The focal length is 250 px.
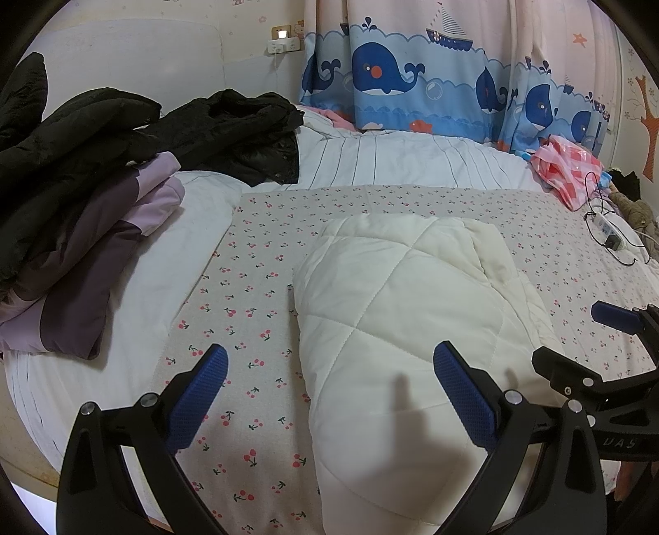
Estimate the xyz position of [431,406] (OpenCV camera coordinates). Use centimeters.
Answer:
(5.7, 7.5, 12.2)

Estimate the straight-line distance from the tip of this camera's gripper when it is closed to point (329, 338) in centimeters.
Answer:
4.8

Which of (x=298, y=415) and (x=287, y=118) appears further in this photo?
(x=287, y=118)

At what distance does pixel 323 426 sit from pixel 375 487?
52 millimetres

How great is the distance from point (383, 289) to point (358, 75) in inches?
37.86

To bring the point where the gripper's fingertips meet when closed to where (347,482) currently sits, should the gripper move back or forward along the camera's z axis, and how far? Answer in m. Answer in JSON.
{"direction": "back", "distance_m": 0.025}

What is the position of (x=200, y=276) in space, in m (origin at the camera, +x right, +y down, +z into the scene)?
(-0.204, 0.002, 0.358)

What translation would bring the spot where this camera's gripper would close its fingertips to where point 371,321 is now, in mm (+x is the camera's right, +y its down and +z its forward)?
(28, -3, 39)

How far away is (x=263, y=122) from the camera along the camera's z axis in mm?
541

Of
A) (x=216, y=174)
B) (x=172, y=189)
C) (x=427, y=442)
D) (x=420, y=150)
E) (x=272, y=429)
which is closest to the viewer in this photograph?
(x=427, y=442)

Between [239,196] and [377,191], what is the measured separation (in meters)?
0.33

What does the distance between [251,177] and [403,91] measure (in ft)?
2.34

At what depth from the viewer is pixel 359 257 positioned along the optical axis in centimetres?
22.0

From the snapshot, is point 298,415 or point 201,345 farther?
point 201,345

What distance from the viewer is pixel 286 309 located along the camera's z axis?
0.34 m

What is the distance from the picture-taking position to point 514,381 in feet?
0.43

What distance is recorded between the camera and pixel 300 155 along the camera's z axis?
28.28 inches

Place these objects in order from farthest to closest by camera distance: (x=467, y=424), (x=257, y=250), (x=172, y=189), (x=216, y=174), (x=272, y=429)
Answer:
1. (x=216, y=174)
2. (x=257, y=250)
3. (x=172, y=189)
4. (x=272, y=429)
5. (x=467, y=424)

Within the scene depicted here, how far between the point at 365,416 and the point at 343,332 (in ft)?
0.20

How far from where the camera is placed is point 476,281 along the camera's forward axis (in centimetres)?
19.2

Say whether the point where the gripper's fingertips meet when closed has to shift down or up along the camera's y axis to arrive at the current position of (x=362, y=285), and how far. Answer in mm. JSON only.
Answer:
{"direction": "up", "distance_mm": 26}

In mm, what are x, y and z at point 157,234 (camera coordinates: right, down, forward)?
(-266, -62, 318)

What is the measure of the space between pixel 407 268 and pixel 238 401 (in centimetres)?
21.7

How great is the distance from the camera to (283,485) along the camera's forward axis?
167 mm

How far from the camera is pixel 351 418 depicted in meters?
0.13

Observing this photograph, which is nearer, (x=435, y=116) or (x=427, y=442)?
(x=427, y=442)

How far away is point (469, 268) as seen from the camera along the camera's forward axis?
201 millimetres
